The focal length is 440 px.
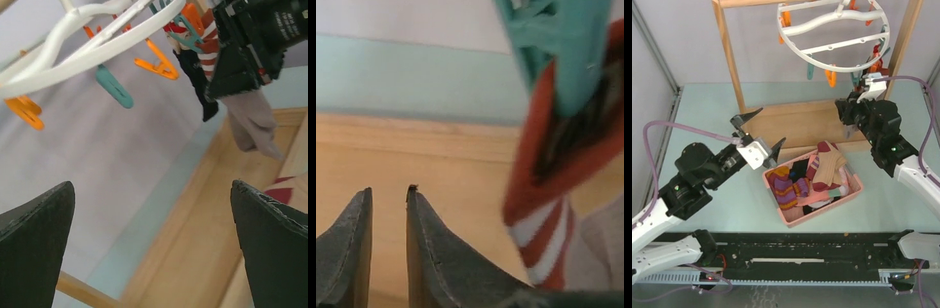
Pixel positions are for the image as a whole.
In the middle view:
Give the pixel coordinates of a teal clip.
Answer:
(569, 9)

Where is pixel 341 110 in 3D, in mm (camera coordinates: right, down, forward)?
(-178, -60, 590)

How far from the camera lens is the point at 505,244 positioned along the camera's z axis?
46.0 centimetres

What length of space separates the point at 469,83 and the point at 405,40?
5.25 inches

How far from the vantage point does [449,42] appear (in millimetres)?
635

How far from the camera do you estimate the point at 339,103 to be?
23.57 inches

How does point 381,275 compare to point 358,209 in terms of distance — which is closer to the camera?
point 358,209

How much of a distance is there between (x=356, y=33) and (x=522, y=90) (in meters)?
0.274

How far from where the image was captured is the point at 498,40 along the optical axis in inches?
23.93

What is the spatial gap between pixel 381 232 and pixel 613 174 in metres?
0.252

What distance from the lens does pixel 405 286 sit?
44.1 centimetres

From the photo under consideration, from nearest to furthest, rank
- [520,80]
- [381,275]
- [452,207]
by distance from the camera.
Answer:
1. [381,275]
2. [452,207]
3. [520,80]

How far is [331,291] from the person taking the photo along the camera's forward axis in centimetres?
6.9

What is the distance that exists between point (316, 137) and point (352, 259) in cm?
48.8

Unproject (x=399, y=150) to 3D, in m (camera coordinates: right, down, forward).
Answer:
(-0.086, -0.004, 0.531)

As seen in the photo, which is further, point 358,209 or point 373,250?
point 373,250

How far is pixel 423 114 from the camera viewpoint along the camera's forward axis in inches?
22.61

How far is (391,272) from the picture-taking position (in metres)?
0.450

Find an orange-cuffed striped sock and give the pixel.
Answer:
[544, 184]
